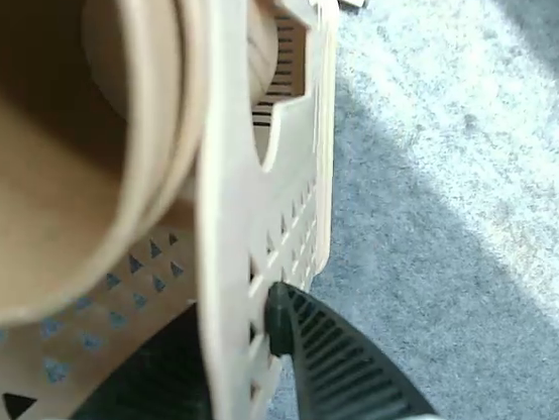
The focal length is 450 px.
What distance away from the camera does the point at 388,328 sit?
270 millimetres

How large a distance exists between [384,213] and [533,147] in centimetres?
8.8

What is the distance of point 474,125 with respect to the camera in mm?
239

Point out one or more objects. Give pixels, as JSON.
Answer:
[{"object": "basket", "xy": [226, 168]}]

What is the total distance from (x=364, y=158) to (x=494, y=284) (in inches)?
4.38

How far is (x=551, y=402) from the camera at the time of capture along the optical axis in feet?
0.96

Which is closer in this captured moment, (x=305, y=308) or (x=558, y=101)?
(x=305, y=308)

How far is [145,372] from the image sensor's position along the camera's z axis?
9.3cm

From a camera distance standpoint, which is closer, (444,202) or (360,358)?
(360,358)

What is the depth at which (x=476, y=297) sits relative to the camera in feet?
0.88

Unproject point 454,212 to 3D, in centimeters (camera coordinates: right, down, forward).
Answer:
(9.8, 0.1, 25.2)

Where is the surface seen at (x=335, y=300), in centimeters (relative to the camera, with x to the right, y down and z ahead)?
(3.3, 5.3, 26.4)

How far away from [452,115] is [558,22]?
0.226ft

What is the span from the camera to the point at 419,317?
269 millimetres

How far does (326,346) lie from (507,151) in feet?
0.63

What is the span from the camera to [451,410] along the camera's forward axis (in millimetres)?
288

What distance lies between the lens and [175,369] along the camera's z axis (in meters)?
0.09

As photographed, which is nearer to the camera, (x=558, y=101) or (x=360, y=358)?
(x=360, y=358)
